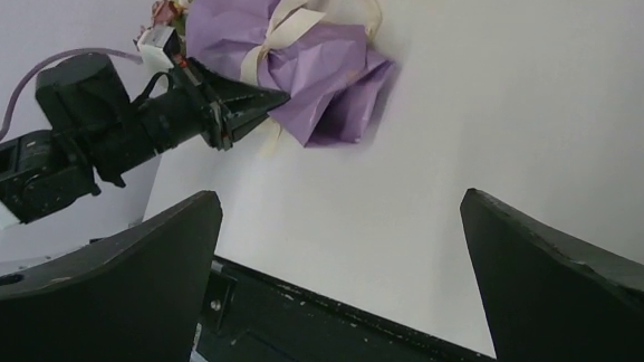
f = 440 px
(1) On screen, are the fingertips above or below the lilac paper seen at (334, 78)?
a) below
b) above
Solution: a
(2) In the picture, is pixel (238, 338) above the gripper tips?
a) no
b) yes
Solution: a
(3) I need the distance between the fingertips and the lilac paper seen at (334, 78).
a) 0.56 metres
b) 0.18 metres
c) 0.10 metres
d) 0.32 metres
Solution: d
